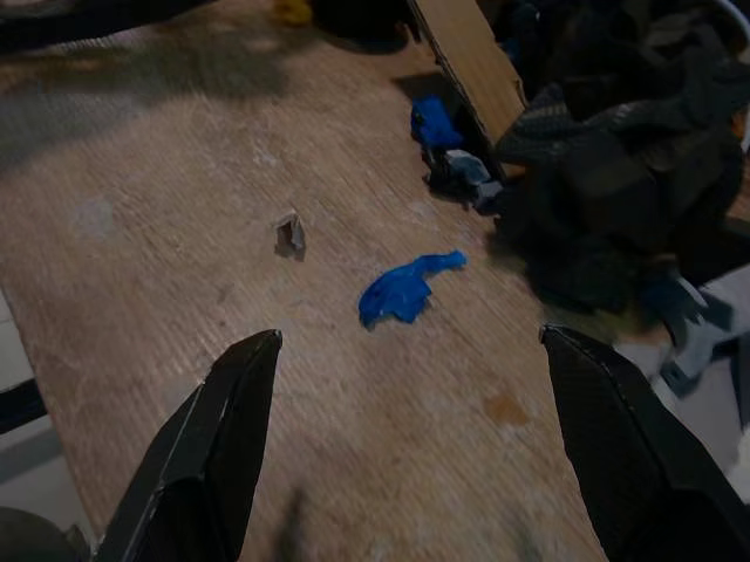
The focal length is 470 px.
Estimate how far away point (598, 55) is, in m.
0.232
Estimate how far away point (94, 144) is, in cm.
23.0
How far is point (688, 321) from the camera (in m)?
0.206
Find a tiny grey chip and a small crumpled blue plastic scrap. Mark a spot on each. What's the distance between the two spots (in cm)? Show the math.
Tiny grey chip: pixel (291, 235), depth ≈ 21.1 cm
Small crumpled blue plastic scrap: pixel (401, 290), depth ≈ 19.7 cm
Offset across the image ≈ 5.4 cm
Depth offset = 21.1 - 19.7 = 1.4 cm
Distance = √(offset across the image² + depth offset²) = √(5.4² + 1.4²) = 5.6 cm
